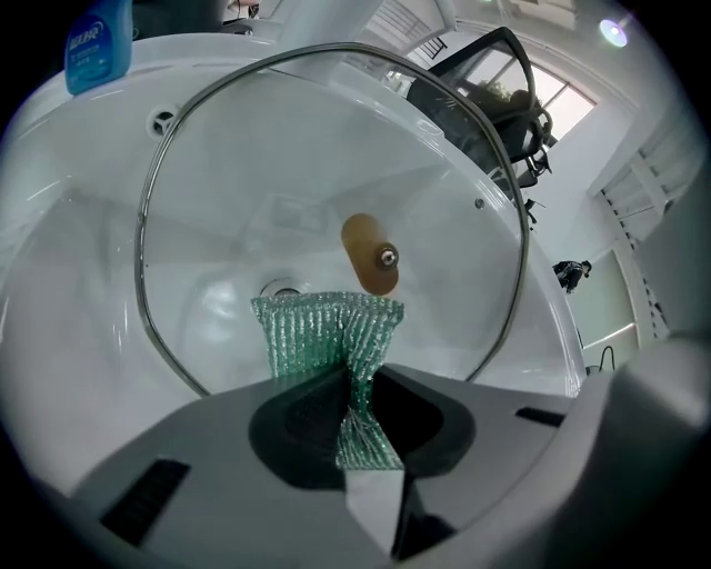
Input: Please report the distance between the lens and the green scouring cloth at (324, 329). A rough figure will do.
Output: 91 mm
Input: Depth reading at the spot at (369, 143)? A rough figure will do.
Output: 129 mm
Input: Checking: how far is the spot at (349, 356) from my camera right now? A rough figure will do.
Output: 90 mm
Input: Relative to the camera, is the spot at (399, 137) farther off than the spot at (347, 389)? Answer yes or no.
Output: Yes
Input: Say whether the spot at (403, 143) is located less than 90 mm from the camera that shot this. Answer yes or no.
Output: No
